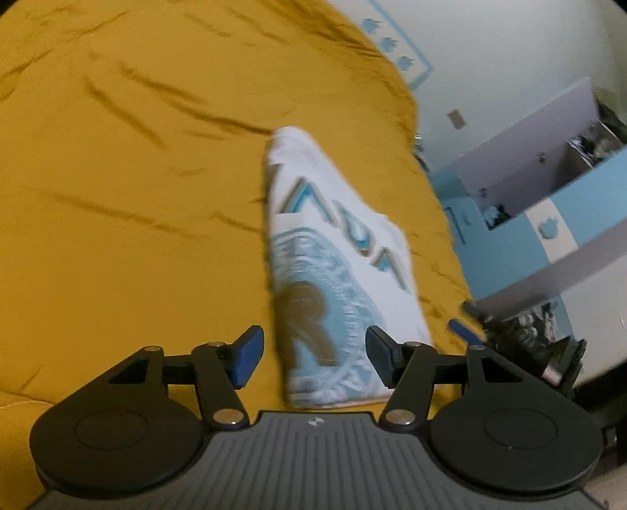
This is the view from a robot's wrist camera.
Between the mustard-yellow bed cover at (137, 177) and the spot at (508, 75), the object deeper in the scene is the spot at (508, 75).
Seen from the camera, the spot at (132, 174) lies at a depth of 20.8 cm.
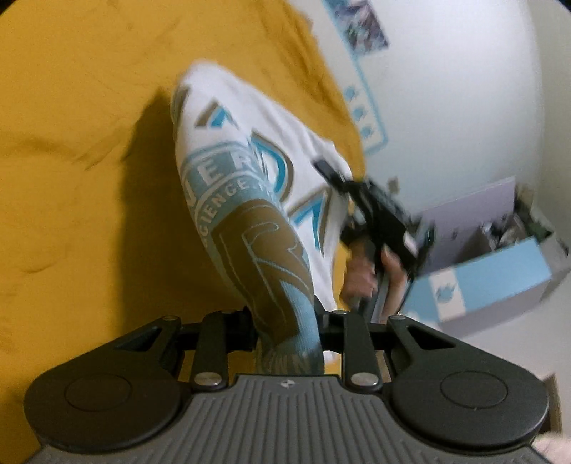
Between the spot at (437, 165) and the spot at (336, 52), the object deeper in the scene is the spot at (437, 165).
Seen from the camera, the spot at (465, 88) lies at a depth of 160.4 cm.
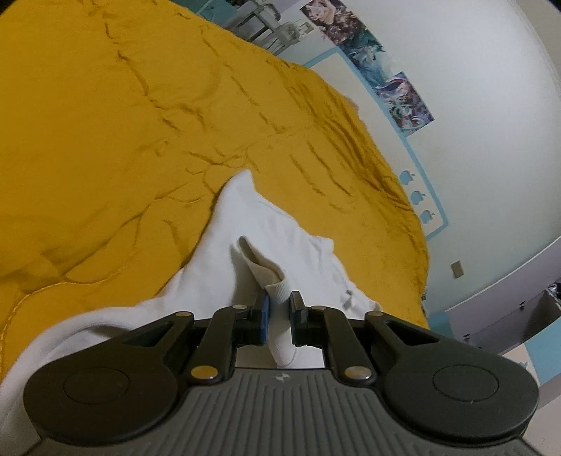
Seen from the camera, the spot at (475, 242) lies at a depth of 176.4 cm.
